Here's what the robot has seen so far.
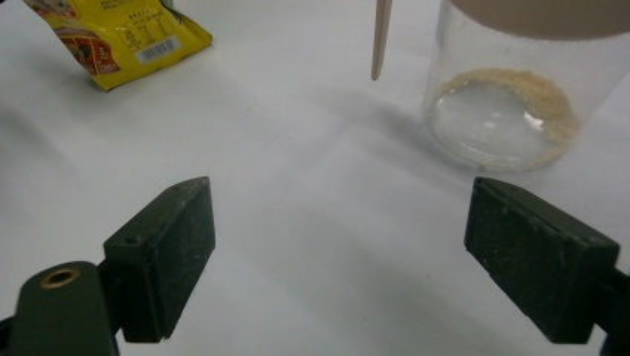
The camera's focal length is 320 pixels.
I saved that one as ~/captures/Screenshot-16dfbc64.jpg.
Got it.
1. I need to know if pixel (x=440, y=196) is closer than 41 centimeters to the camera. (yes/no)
yes
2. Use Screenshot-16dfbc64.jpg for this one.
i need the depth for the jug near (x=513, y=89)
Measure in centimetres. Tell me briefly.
It's 12.9 centimeters away.
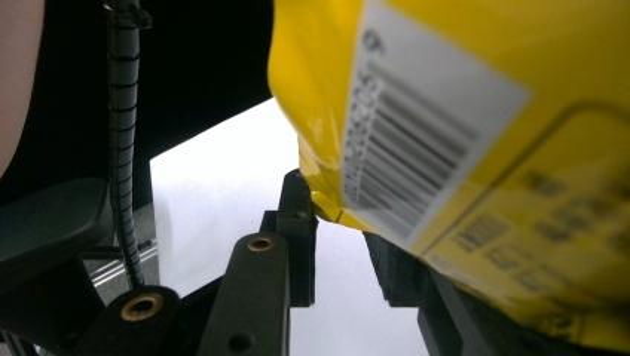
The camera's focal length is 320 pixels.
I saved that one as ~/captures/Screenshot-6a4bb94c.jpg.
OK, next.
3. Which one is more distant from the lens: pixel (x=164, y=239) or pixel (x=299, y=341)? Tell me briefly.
Pixel (x=164, y=239) sits farther back.
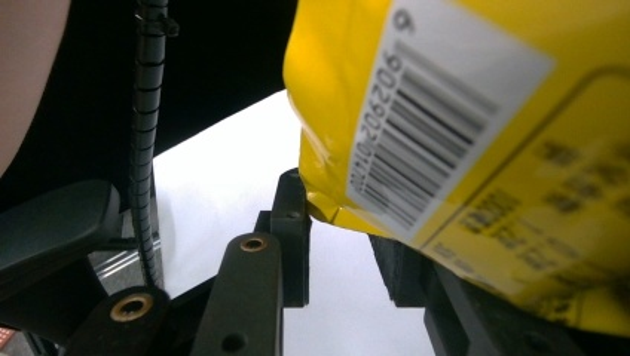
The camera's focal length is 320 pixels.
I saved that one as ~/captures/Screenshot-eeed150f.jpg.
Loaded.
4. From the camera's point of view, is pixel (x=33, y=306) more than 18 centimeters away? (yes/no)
yes
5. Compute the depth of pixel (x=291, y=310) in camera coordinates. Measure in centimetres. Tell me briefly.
I'd say 22.4 centimeters.
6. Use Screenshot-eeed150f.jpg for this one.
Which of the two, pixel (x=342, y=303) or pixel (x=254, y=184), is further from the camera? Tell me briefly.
Pixel (x=254, y=184) is farther.
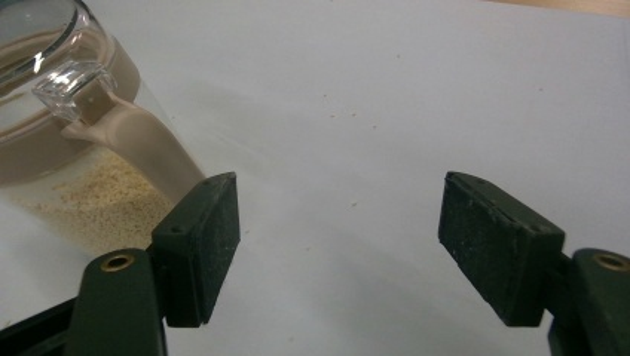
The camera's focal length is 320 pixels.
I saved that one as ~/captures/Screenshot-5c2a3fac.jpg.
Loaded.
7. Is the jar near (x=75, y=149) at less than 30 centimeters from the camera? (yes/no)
yes
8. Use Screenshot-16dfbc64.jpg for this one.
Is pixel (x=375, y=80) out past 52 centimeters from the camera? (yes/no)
no
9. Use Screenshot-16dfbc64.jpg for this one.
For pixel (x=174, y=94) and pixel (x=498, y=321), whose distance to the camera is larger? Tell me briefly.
Pixel (x=174, y=94) is more distant.
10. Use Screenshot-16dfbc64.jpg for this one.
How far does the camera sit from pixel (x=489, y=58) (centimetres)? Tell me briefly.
The camera is 12.5 centimeters from pixel (x=489, y=58).
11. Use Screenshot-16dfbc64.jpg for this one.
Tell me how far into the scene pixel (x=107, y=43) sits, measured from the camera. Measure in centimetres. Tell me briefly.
It's roughly 23.1 centimeters from the lens.
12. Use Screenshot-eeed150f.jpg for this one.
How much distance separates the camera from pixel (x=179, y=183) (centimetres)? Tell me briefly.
Pixel (x=179, y=183) sits about 36.1 centimeters away.
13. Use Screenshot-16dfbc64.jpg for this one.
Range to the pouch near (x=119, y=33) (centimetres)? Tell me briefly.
Somewhere near 22.9 centimeters.
